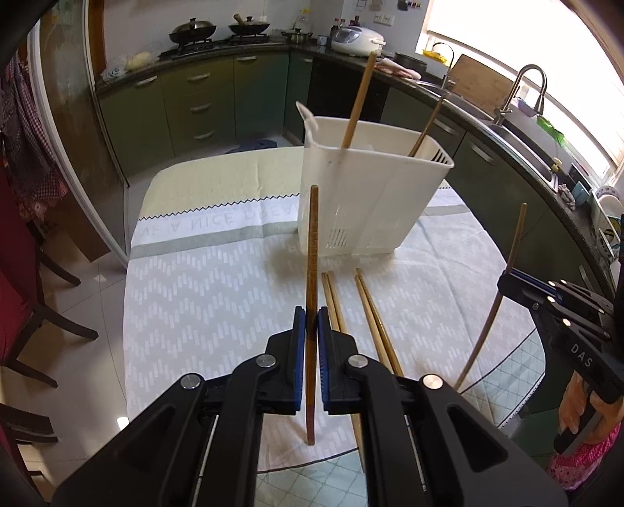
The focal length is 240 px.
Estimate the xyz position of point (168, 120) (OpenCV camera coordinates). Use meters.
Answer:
(-0.904, -0.864, 1.156)

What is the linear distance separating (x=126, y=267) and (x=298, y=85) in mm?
1514

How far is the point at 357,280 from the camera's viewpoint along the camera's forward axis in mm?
292

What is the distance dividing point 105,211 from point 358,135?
1201mm

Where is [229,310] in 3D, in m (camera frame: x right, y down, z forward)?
(-0.089, 0.060, 0.252)

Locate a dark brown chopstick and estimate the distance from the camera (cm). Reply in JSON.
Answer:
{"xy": [313, 242], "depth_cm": 14.7}

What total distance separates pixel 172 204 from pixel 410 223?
0.35 metres

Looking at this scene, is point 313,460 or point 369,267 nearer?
point 313,460

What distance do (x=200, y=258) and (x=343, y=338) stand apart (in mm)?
247

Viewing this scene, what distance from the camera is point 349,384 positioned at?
0.07 metres

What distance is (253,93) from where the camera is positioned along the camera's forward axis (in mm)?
1353

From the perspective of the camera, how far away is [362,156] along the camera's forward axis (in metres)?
0.18

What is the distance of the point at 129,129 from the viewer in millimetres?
1018

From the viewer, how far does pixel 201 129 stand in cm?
135.8

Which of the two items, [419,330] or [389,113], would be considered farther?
[389,113]

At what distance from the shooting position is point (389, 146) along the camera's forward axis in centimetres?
23.4

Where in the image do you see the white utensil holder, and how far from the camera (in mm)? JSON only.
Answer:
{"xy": [371, 195], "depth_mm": 220}

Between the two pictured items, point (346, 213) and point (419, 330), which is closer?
point (346, 213)

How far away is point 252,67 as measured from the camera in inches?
46.26

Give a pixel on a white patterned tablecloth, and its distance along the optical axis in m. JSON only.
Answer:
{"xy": [203, 296], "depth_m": 0.257}
